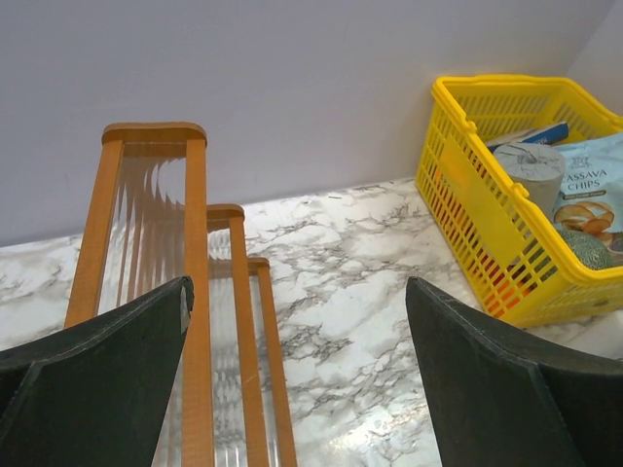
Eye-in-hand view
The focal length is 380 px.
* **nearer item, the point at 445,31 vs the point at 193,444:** The point at 193,444.
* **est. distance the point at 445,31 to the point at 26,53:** 60.0 cm.
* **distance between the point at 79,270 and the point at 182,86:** 34.1 cm.
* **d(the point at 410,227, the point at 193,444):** 63.1 cm.
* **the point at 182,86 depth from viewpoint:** 54.6 cm.
